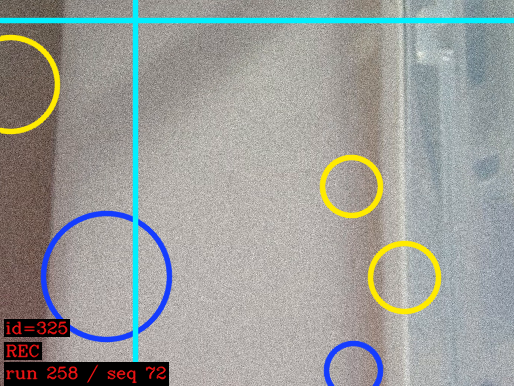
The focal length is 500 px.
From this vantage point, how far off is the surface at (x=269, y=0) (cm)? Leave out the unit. 9
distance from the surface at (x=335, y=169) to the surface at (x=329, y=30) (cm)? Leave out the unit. 2
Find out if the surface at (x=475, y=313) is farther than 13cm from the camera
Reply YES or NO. NO
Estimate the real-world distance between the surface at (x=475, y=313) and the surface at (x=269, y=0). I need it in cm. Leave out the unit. 7
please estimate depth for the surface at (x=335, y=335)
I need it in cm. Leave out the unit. 9
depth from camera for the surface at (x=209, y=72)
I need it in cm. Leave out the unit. 9
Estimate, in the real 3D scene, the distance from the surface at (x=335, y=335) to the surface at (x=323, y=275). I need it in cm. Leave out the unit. 1
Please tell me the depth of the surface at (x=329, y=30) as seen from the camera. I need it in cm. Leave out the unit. 9
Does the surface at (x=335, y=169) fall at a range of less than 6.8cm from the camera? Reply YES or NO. NO
